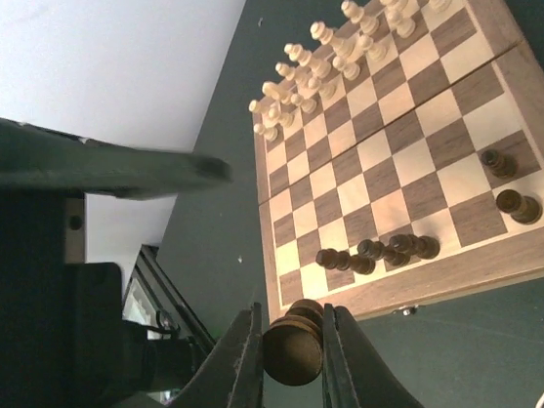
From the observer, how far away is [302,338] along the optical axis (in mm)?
86

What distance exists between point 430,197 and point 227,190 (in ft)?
1.09

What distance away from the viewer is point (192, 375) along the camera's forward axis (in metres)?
0.49

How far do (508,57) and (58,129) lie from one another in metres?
0.64

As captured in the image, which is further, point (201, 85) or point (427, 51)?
point (201, 85)

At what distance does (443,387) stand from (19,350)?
0.26 meters

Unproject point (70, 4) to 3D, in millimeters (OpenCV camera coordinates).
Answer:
(-311, -309, 585)

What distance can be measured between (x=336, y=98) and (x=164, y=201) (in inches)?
18.87

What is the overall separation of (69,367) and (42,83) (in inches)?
23.43

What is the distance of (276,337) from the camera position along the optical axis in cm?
8.7

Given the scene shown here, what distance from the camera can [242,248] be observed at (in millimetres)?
492

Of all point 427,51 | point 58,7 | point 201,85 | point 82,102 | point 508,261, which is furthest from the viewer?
point 201,85

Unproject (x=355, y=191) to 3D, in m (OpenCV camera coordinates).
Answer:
(0.073, -0.011, 0.332)

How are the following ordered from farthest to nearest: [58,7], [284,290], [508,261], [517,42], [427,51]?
[58,7] > [284,290] > [427,51] > [517,42] > [508,261]

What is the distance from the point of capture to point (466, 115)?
26.7cm

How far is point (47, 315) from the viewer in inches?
5.38

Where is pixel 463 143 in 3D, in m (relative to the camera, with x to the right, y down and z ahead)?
(0.135, -0.042, 0.264)

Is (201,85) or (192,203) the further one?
(201,85)

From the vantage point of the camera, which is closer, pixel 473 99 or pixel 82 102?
pixel 473 99

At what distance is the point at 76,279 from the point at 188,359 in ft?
1.25

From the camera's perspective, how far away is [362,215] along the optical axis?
0.32 metres

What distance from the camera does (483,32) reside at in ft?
0.88

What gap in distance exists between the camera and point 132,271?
0.76m
